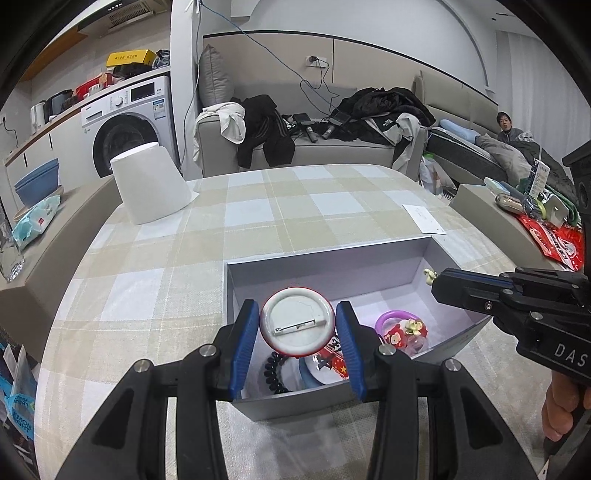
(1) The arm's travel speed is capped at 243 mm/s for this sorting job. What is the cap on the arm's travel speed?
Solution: 243 mm/s
(2) distance from camera to the grey open box seen at (325, 269) (mm)?
Solution: 180 mm
(3) So how far away from us is point (245, 436) in this picture (mm)?
Solution: 114 mm
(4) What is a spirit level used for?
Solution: It is used to check whether a surface is level or upright.
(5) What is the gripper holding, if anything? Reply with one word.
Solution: Badge
(6) Camera-to-point (334, 300) range (mm)?
Solution: 208 mm
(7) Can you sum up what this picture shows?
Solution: A black gripper with blue fingertips holds a round pin-backed badge over an open box of small items on a checked tablecloth, with a sofa and a washing machine in the room behind.
(8) How far from point (339, 162) is the point seen at (150, 182) (mm)?
Solution: 1033 mm
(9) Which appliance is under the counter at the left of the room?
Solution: A white front-loading washing machine is under the counter.
